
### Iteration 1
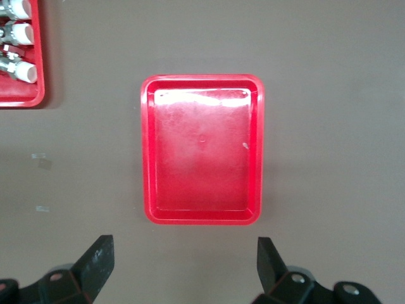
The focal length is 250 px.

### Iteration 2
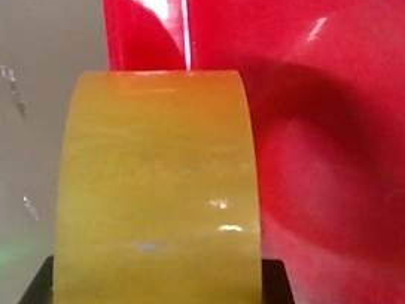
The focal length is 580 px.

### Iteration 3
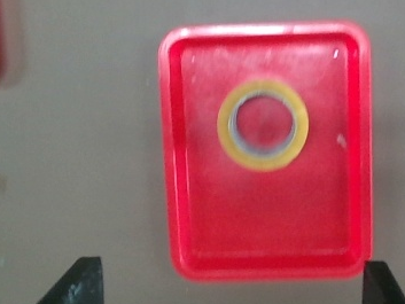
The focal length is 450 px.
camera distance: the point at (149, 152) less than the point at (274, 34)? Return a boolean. False
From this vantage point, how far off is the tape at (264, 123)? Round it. 58 cm.
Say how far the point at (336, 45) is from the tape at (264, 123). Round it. 14 cm.
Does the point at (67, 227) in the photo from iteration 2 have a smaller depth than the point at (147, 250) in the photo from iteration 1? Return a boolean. True
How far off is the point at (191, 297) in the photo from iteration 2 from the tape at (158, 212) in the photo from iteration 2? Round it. 2 cm.
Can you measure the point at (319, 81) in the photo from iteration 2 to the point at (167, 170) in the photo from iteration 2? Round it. 8 cm.
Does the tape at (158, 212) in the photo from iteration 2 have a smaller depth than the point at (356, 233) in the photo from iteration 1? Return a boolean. True
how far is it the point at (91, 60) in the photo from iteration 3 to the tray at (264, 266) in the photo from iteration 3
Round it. 36 cm.
